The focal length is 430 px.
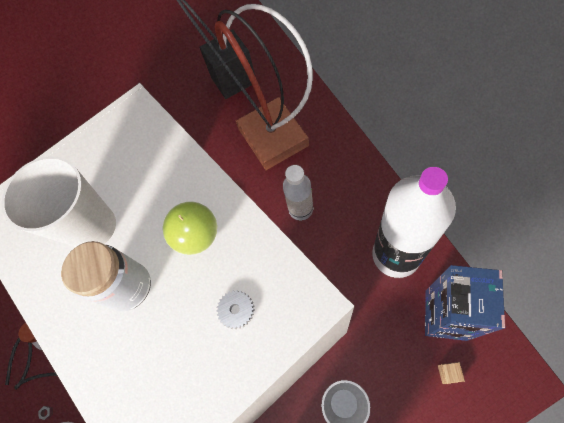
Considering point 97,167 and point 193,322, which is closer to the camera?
point 193,322

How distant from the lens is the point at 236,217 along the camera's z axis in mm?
551

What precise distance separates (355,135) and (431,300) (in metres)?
0.37

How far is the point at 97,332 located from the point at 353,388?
14.91 inches

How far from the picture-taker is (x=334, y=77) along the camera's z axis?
6.687 ft

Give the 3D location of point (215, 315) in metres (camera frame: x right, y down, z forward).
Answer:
(-0.078, 0.123, 0.506)

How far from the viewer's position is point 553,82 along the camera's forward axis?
190.0cm

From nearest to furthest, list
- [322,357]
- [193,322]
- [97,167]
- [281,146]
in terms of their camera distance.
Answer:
[193,322] → [97,167] → [322,357] → [281,146]

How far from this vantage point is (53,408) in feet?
2.44

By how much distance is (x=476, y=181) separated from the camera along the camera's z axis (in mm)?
1764

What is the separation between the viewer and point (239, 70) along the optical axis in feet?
2.95

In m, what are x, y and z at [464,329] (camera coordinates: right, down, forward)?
(0.260, 0.168, 0.605)

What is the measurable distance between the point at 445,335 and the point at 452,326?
0.10 meters

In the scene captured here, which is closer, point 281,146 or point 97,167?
point 97,167

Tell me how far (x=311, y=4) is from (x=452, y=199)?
78.25 inches

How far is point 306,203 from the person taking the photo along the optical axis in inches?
29.95

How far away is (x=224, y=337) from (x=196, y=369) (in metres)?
0.05

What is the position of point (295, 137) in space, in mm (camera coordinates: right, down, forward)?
(27, -148, 855)

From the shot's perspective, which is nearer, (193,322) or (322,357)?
(193,322)

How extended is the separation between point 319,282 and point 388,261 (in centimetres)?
23.1

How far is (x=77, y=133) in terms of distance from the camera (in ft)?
2.06

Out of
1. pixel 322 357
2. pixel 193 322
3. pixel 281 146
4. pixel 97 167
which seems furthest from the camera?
pixel 281 146

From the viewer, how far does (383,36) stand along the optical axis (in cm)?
209.9
